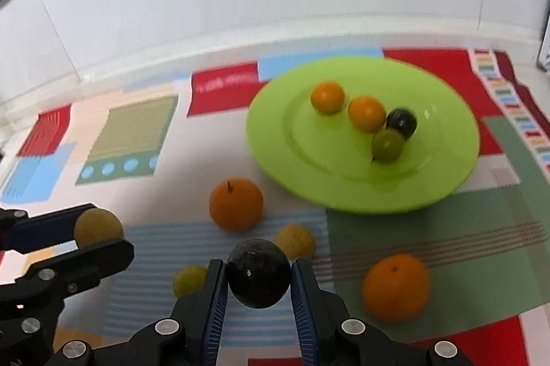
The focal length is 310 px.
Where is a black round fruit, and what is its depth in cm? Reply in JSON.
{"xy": [402, 119], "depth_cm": 24.1}
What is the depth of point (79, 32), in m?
0.345
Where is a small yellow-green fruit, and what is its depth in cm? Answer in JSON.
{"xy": [97, 225], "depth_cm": 13.4}
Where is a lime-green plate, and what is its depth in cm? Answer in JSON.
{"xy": [314, 154], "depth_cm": 26.5}
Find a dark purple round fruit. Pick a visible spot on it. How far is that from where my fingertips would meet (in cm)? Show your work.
Where the fingertips would meet: at (261, 269), depth ~ 12.9 cm
Dark purple round fruit: at (258, 268), depth ~ 11.0 cm
Forward = object depth - fingertip depth = 11.0 - 12.9 = -1.9 cm
Right of the fingertips ~ -0.1 cm
Down from the fingertips ~ -0.6 cm
Total distance = sqrt(forward**2 + right**2 + down**2) = sqrt((-1.9)**2 + (-0.1)**2 + (-0.6)**2) = 2.0 cm
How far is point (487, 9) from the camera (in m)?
0.287
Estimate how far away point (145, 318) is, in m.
0.198
